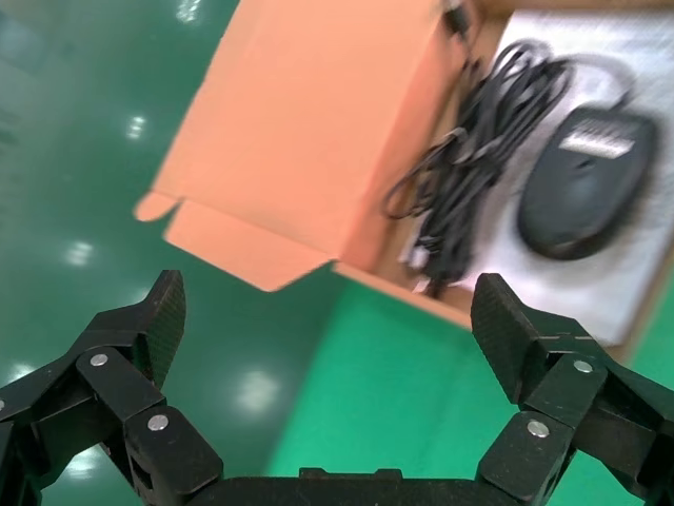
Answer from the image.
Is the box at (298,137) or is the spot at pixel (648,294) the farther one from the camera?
the box at (298,137)
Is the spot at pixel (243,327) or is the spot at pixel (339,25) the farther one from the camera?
the spot at pixel (243,327)
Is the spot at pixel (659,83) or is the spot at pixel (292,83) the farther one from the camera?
the spot at pixel (292,83)
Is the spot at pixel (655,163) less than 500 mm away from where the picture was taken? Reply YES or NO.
YES
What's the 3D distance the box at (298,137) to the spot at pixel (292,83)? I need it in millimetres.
~48 mm
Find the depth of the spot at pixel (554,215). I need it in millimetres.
~255 mm
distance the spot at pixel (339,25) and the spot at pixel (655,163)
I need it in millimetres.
~224 mm
